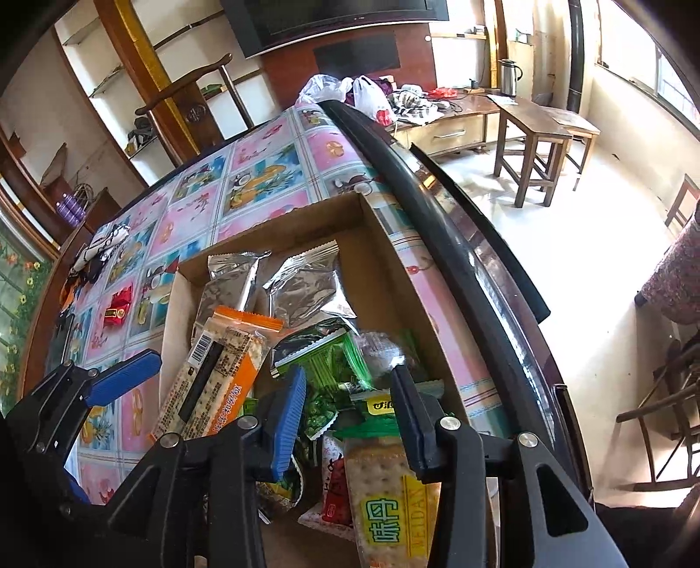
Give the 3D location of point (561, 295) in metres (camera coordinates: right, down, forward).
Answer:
(0.924, -0.025, 0.873)

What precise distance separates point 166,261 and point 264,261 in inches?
8.40

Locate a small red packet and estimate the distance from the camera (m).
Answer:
(117, 306), 0.283 m

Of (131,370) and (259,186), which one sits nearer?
(131,370)

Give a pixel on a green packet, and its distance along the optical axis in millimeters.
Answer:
[333, 356], 164 millimeters

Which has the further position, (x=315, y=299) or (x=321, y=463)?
(x=315, y=299)

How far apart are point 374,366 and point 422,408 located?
7.3 cm

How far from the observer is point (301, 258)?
219 mm

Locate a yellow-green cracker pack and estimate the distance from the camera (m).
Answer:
(390, 503), 0.102 m

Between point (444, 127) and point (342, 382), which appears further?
point (444, 127)

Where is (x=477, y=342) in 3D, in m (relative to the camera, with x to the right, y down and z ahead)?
(0.093, 0.029, 0.171)

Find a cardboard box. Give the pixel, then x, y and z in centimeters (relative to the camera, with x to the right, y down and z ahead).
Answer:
(394, 267), at (3.5, -2.4, 18.8)

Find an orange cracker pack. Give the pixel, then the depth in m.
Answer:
[215, 376], 0.150 m

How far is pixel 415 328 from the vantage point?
170 mm

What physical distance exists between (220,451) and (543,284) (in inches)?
48.77

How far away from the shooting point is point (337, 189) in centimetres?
28.7

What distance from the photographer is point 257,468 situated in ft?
0.204

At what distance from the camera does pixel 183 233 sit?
345 millimetres

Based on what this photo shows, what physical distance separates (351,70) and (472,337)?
5.572 feet

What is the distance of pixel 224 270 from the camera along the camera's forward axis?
0.746ft

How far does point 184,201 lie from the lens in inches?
16.01

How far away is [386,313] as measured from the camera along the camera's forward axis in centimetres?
19.4
